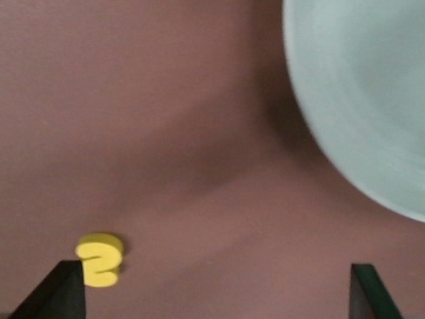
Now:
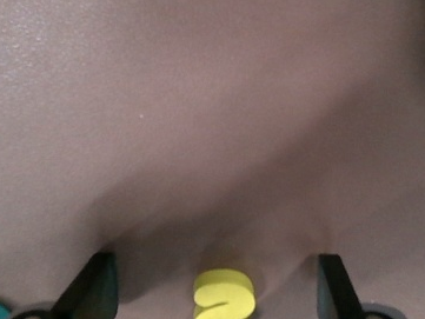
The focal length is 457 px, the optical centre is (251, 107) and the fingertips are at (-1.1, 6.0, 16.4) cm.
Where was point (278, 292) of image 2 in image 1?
[140, 253]
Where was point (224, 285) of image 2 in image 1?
[100, 244]
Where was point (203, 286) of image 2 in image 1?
[85, 243]
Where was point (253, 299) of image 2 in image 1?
[120, 256]
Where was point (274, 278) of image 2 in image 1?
[138, 244]
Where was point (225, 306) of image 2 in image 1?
[99, 259]
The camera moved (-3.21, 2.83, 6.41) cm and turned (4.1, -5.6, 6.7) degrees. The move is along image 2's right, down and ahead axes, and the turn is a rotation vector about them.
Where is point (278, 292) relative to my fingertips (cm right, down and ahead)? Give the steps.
Same point in image 1: (140, 253)
Lens distortion: small
Without the rotation = (140, 253) rotated by (-4.1, 5.6, -6.7) degrees = (204, 297)
Parallax in x = 204 − 278 = -74 px
Pixels from centre = 204 − 251 = -47 px
Depth = (focal length × move right − pixels from centre × move ahead) ÷ parallax = (457 × (-3.21) − (-47) × 6.41) ÷ (-74) = (-1466.97 − (-301.27)) ÷ (-74) = -1165.7 ÷ (-74) = 15.8 cm
Right of the camera = (x − centre x) × depth ÷ focal length = (278 − 251) × 15.8 ÷ 457 = 0.9 cm
Down from the camera = (y − centre y) × depth ÷ focal length = (292 − 107) × 15.8 ÷ 457 = 6.4 cm
From the fingertips = (right, down, depth) − fingertips = (0.9, 6.4, 15.8) − (-1.1, 6.0, 16.4) = (2.0, 0.4, -0.6) cm
Between the fingers? maybe
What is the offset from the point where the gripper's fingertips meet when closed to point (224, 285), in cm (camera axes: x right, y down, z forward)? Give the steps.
Same point in image 1: (100, 244)
Lens distortion: small
Without the rotation = (100, 244) rotated by (-4.1, 5.6, -6.7) degrees = (164, 291)
Parallax in x = 164 − 224 = -60 px
Pixels from centre = 164 − 251 = -87 px
Depth = (focal length × move right − pixels from centre × move ahead) ÷ parallax = (457 × (-3.21) − (-87) × 6.41) ÷ (-60) = (-1466.97 − (-557.67)) ÷ (-60) = -909.3 ÷ (-60) = 15.2 cm
Right of the camera = (x − centre x) × depth ÷ focal length = (224 − 251) × 15.2 ÷ 457 = -0.9 cm
Down from the camera = (y − centre y) × depth ÷ focal length = (285 − 107) × 15.2 ÷ 457 = 5.9 cm
From the fingertips = (right, down, depth) − fingertips = (-0.9, 5.9, 15.2) − (-1.1, 6.0, 16.4) = (0.2, -0.1, -1.2) cm
Between the fingers? yes
